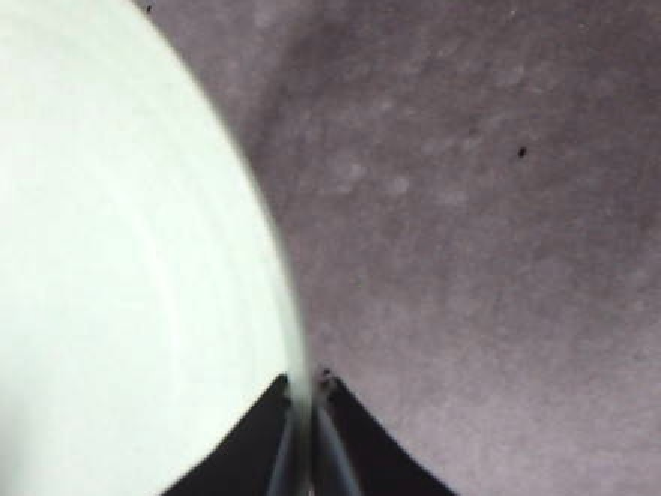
I'm wondering how far pixel column 105, row 143 is from pixel column 532, row 421. Give it in centimeters. A rough figure will do.
The distance is about 22 centimetres.

Can you measure pixel column 323, row 326 to pixel column 143, row 124 (centimeters)? A rough figure will do.
Straight line: 20 centimetres.

Which is the far one, pixel column 359, row 311 or pixel column 105, row 143?
Pixel column 359, row 311, by depth.

Tell me if pixel column 532, row 421 is beyond 20 centimetres from the camera.
Yes.

Find the real distance, not the image one, between pixel column 520, row 188 and pixel column 580, row 281. Give it in centimeters. A rough figure will do.
Around 5 centimetres, point to point.

Order pixel column 520, row 188 and pixel column 143, row 124 by distance to the camera: which is closest?
Closer: pixel column 143, row 124

